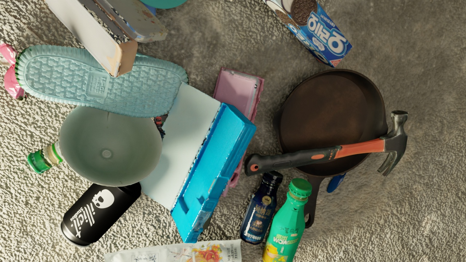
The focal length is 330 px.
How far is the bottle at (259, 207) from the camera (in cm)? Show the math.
Edges: (276, 171), (248, 242)
Actual span across the view: about 16.3 cm
Span in pixels = sqrt((276 - 248)^2 + (242 - 171)^2) = 76 px
Distance = focal length * actual span / span in pixels = 330 * 16.3 / 76 = 70.8 cm
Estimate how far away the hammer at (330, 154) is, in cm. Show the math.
Edges: (244, 171), (405, 122)
Actual span across the view: about 33.5 cm
Span in pixels = sqrt((405 - 244)^2 + (171 - 122)^2) = 168 px
Distance = focal length * actual span / span in pixels = 330 * 33.5 / 168 = 65.8 cm
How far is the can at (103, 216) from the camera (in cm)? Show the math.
Edges: (137, 182), (77, 245)
Actual span across the view: about 16.4 cm
Span in pixels = sqrt((137 - 77)^2 + (245 - 182)^2) = 87 px
Distance = focal length * actual span / span in pixels = 330 * 16.4 / 87 = 62.2 cm
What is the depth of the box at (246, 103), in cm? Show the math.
Edges: (254, 75), (222, 195)
Actual span across the view: about 23.5 cm
Span in pixels = sqrt((254 - 222)^2 + (195 - 75)^2) = 124 px
Distance = focal length * actual span / span in pixels = 330 * 23.5 / 124 = 62.5 cm
